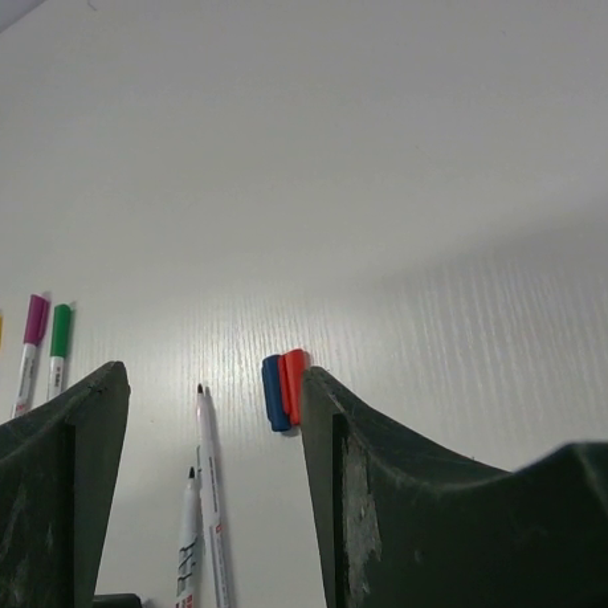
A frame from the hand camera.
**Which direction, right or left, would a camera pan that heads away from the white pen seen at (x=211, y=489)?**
Right.

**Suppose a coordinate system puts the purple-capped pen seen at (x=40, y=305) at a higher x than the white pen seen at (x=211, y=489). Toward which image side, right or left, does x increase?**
Left.

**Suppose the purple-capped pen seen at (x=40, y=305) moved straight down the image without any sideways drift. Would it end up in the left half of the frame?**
Yes.

